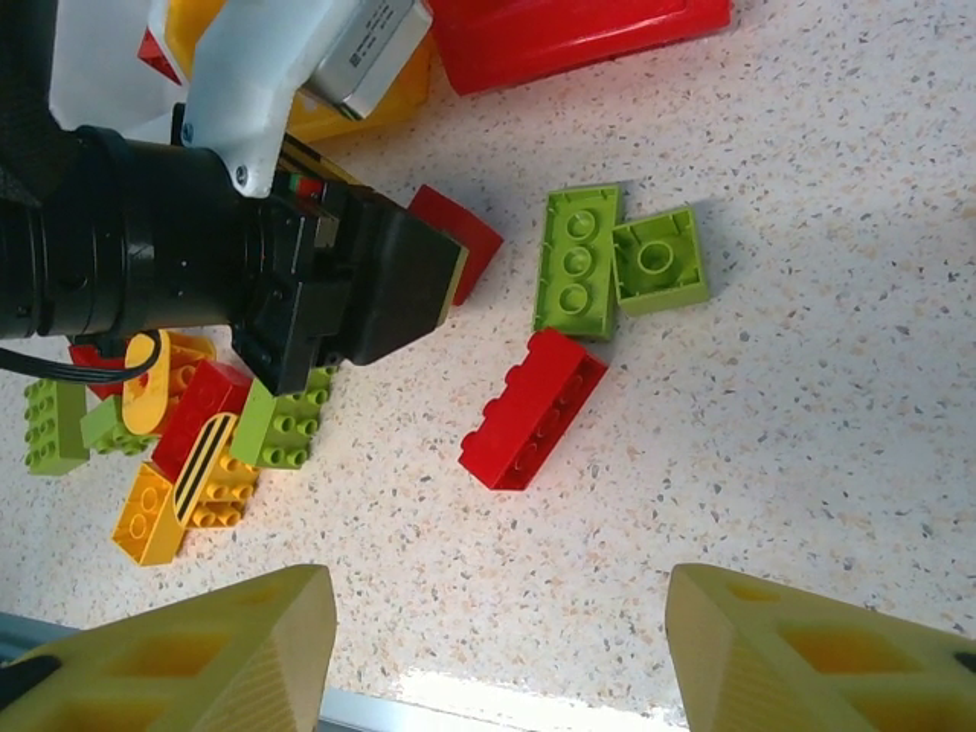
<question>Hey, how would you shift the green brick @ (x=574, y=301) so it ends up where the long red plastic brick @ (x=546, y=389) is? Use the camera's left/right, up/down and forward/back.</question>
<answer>0.014 m left; 0.036 m down; 0.027 m back.</answer>
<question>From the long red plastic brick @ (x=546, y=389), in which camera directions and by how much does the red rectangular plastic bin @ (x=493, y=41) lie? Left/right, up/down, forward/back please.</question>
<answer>0.020 m left; 0.148 m up; 0.031 m forward.</answer>
